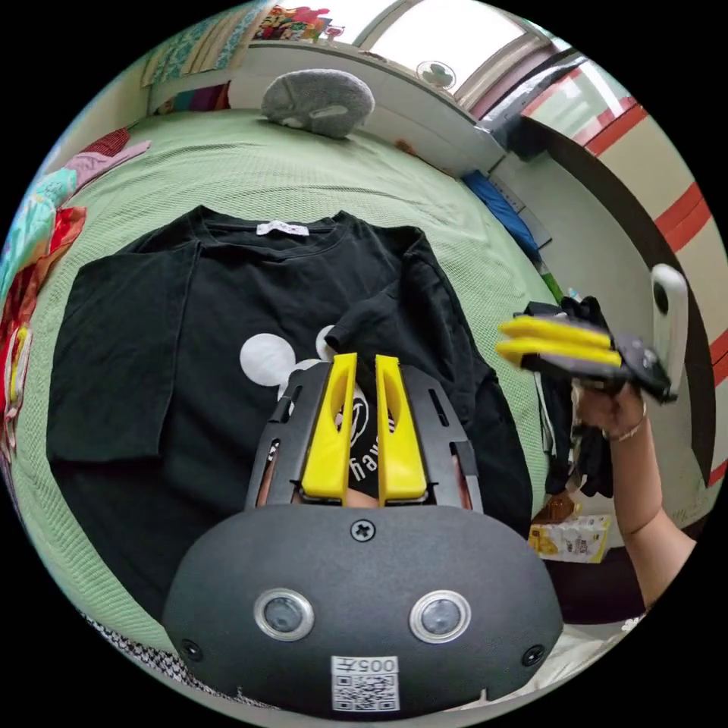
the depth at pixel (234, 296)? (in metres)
0.170 metres

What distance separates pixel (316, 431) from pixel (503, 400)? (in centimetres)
30.2 centimetres

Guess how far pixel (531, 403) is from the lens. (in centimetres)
33.9 centimetres

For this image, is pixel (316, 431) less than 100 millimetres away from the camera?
yes

